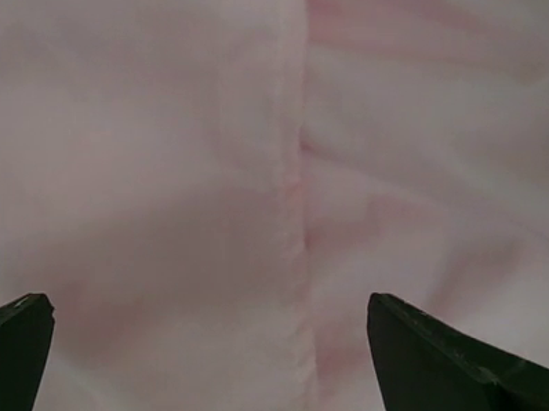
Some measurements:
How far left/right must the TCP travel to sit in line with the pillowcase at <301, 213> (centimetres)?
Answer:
right by 3.5 cm
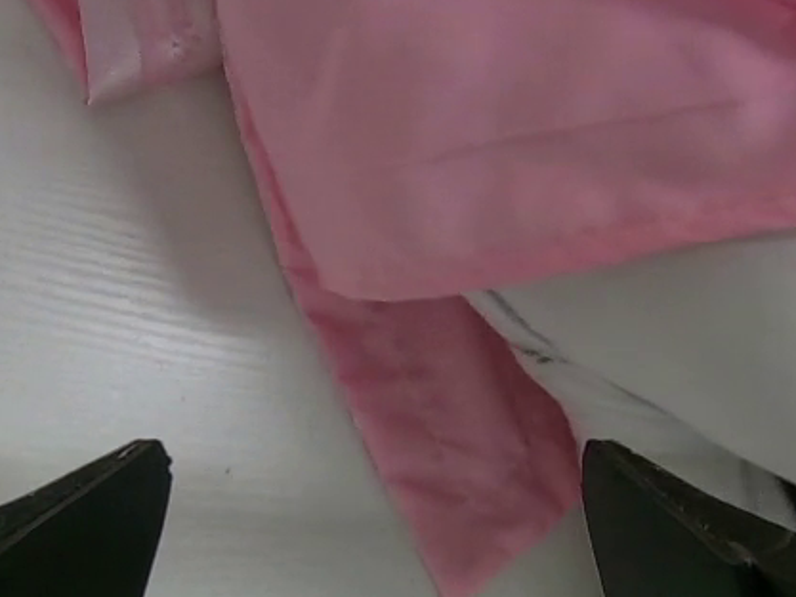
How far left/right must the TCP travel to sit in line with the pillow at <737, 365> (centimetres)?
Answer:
right by 8.2 cm
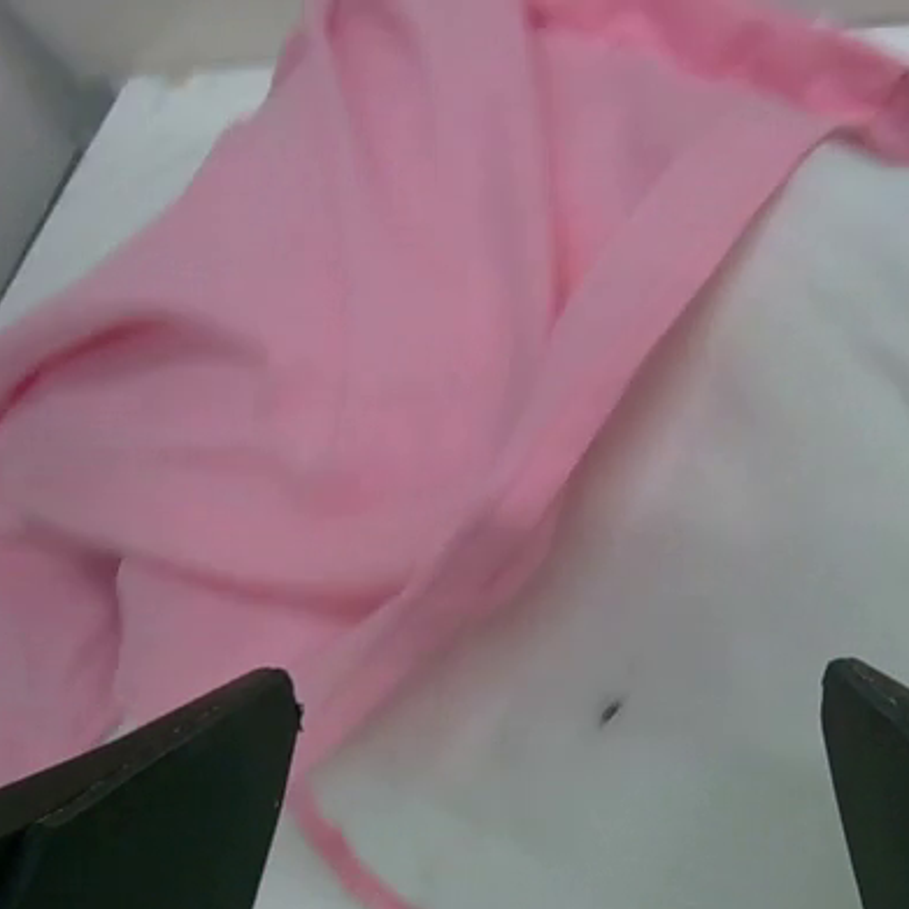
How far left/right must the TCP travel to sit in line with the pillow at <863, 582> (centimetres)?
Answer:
right by 12.1 cm
